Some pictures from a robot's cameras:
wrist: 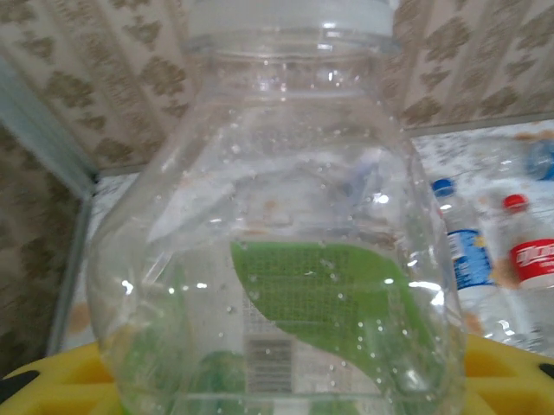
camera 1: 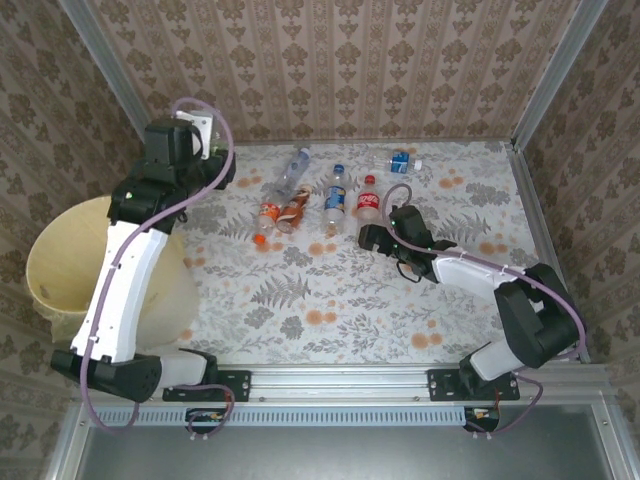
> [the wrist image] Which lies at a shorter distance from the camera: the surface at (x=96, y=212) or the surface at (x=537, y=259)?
Depth-wise, of the surface at (x=96, y=212) and the surface at (x=537, y=259), the nearer is the surface at (x=537, y=259).
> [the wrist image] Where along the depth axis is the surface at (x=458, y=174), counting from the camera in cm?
The camera sees the surface at (x=458, y=174) at a depth of 55.8 cm.
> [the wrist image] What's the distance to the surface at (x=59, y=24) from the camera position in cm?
The surface at (x=59, y=24) is at a depth of 42.1 cm.
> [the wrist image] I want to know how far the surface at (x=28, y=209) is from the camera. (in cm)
The surface at (x=28, y=209) appears at a camera distance of 51.2 cm.
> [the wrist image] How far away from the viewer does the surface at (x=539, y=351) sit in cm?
The z-distance from the camera to the surface at (x=539, y=351) is 41.2 cm.
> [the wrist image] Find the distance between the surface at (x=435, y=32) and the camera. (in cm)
From the lens, the surface at (x=435, y=32) is about 48.1 cm away.
